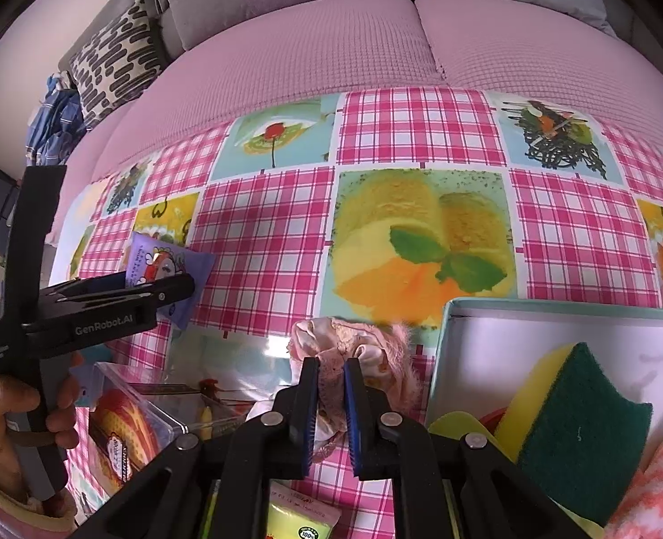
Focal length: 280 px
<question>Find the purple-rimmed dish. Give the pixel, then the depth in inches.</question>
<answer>not in this picture</answer>
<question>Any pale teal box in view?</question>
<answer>yes</answer>
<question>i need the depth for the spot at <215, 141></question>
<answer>9.9 inches</answer>
